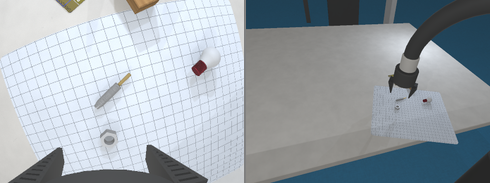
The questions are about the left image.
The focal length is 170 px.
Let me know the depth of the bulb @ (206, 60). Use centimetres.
Depth: 18.0 cm.
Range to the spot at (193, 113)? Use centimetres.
Roughly 21.2 cm from the viewpoint.
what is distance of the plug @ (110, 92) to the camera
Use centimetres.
Depth: 18.6 cm.
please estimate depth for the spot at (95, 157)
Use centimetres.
Approximately 20.8 cm.
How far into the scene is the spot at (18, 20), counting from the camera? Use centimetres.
Around 16.8 cm.
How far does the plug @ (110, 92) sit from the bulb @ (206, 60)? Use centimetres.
Estimated: 11.7 cm.
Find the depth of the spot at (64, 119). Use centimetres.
19.5 cm or so.
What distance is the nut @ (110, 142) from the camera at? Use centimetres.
The depth is 20.2 cm.
